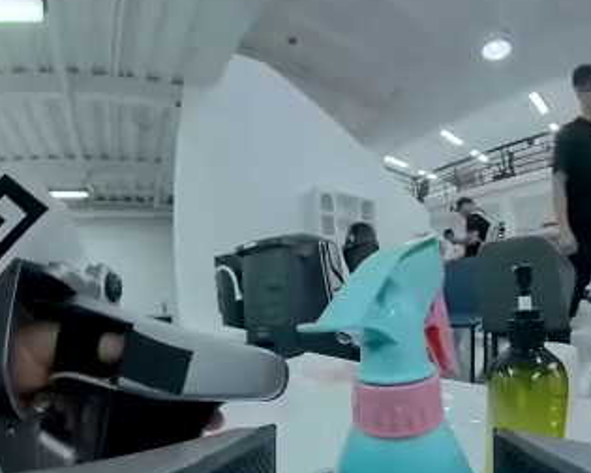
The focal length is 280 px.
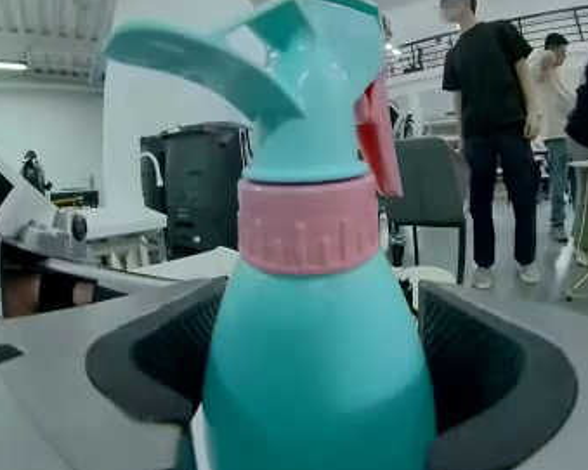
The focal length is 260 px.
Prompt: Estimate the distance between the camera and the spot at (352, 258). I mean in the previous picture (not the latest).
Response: 2.09 metres

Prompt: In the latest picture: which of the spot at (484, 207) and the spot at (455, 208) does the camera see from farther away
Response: The spot at (484, 207)

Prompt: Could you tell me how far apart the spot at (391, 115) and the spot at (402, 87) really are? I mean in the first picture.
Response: 0.90 metres

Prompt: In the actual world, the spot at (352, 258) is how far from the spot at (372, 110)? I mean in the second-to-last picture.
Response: 6.03 metres

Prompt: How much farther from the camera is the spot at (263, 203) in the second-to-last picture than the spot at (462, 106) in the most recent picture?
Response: 1.82 metres

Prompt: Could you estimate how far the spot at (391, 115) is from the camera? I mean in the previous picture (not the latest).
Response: 6.82 metres

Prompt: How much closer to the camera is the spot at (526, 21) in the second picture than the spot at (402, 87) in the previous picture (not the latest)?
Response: 3.27 metres

